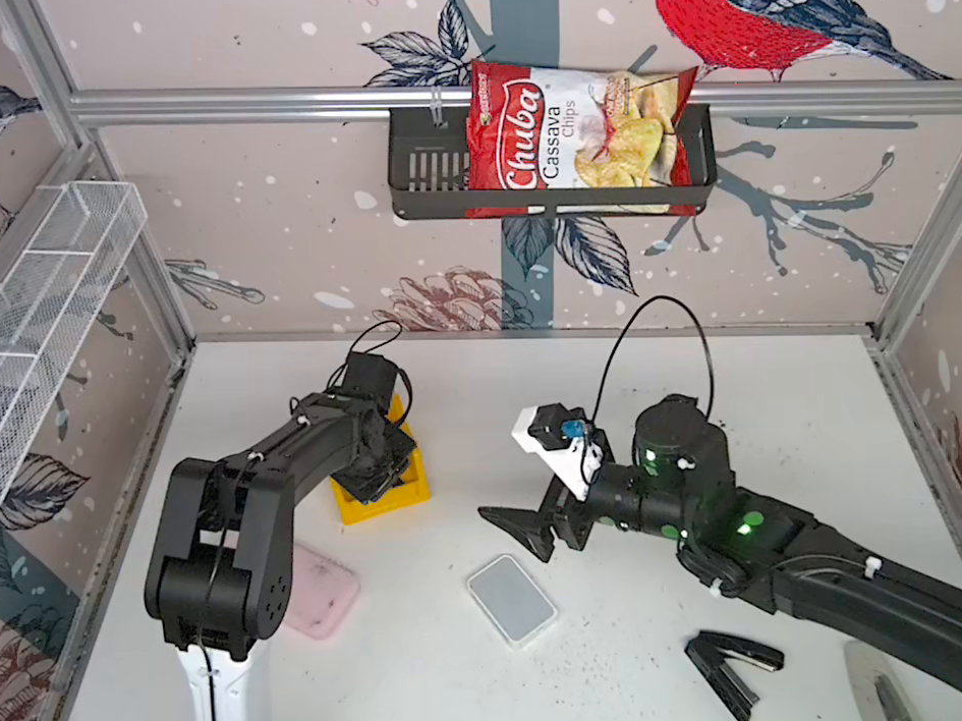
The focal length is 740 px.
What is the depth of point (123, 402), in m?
1.165
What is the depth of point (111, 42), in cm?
90.8
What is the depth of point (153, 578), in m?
0.553
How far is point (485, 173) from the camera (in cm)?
90.8
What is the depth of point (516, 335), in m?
1.269
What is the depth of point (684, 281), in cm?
120.5
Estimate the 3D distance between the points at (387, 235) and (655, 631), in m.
0.686
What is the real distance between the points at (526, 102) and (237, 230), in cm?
49.9
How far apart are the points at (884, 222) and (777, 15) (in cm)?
37.3
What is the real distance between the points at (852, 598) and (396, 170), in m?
0.701
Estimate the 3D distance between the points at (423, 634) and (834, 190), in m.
0.849
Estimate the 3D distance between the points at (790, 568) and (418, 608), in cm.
51.5
